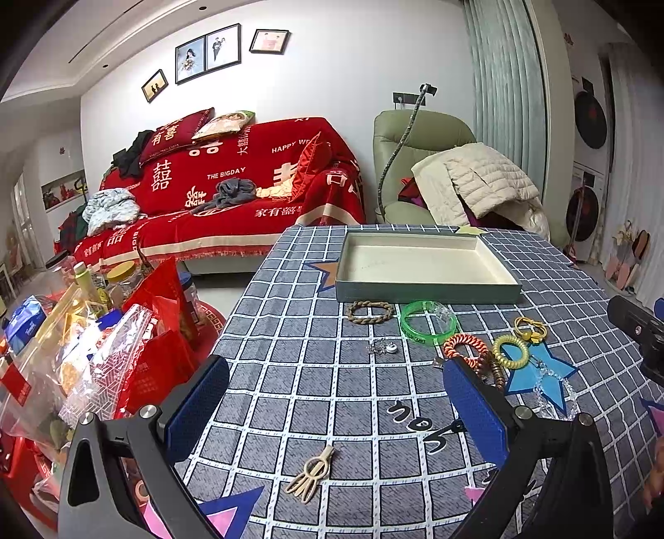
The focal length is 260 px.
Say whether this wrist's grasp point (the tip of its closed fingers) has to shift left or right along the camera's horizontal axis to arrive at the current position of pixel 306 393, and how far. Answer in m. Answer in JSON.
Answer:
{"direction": "left", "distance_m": 0.028}

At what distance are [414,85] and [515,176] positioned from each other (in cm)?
130.4

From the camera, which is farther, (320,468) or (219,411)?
(219,411)

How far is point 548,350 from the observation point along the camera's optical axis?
9.52 inches

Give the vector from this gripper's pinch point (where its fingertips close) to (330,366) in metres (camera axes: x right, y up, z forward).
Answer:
(-0.004, -0.055, 0.137)

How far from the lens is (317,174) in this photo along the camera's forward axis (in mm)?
1212

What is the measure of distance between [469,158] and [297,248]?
31.25 inches

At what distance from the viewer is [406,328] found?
295 mm

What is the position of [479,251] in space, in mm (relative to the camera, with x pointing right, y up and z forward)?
(307, 69, 481)

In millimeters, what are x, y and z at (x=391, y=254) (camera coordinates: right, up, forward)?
(112, 58, 495)

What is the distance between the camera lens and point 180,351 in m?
0.333

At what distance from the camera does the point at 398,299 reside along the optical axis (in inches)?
13.92

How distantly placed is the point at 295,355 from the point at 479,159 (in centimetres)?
98.5

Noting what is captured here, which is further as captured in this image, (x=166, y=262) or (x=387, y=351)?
(x=166, y=262)

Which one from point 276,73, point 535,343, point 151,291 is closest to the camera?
point 535,343

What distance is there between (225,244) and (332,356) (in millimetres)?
1122

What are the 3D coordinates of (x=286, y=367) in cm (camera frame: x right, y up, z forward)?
(-5.3, -9.2, 26.6)

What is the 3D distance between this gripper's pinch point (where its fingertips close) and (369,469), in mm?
122

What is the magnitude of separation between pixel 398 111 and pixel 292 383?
1598mm

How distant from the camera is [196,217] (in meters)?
1.253

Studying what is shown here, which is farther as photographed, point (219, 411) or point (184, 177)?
point (184, 177)

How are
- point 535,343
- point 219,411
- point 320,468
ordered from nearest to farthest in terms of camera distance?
1. point 320,468
2. point 219,411
3. point 535,343

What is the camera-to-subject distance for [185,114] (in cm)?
161.6

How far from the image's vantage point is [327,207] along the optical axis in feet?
3.516

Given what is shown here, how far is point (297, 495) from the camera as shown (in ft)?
0.475

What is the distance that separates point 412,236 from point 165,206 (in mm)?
1954

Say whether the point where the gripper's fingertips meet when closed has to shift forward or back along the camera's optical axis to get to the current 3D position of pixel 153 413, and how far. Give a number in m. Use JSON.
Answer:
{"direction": "back", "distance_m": 0.071}
